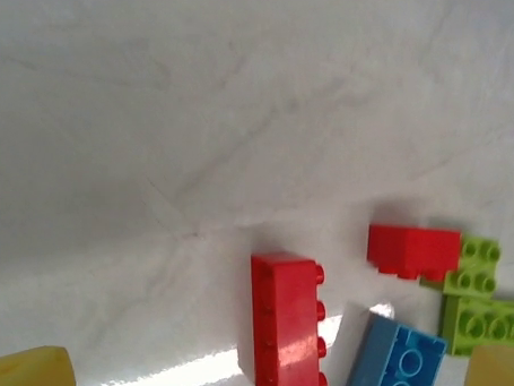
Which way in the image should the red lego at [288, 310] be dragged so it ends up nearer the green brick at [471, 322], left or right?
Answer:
Right
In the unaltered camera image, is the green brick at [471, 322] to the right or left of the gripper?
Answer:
Right
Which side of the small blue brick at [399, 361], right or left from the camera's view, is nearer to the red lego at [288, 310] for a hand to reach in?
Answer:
Left
